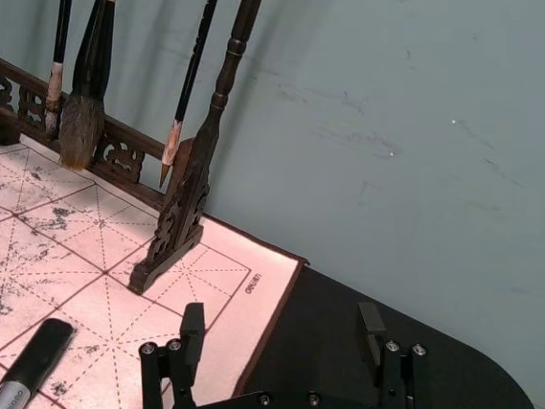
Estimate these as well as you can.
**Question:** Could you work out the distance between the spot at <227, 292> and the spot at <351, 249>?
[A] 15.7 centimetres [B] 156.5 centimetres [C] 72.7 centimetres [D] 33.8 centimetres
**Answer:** [A]

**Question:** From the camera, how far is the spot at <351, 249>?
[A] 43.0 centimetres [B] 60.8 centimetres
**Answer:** [A]

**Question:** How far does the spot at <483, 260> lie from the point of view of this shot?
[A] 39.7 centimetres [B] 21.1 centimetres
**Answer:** [A]

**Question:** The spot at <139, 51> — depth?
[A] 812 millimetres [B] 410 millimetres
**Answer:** [B]

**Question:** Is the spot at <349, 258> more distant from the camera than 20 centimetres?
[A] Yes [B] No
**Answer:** [A]

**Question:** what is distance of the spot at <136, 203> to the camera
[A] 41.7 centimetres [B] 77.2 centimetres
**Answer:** [A]

